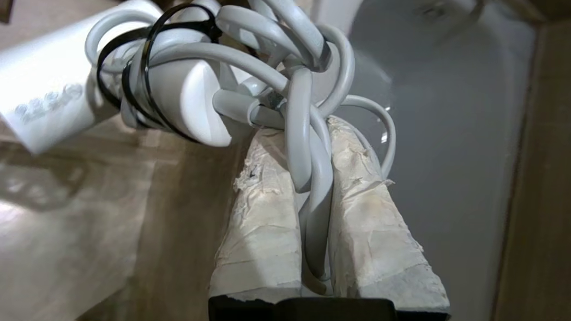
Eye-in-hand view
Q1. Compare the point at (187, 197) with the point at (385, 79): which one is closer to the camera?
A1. point at (187, 197)

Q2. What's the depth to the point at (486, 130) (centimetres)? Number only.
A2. 93.4

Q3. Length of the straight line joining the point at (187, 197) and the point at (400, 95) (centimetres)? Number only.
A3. 69.5

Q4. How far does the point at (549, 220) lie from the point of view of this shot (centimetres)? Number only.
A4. 84.9

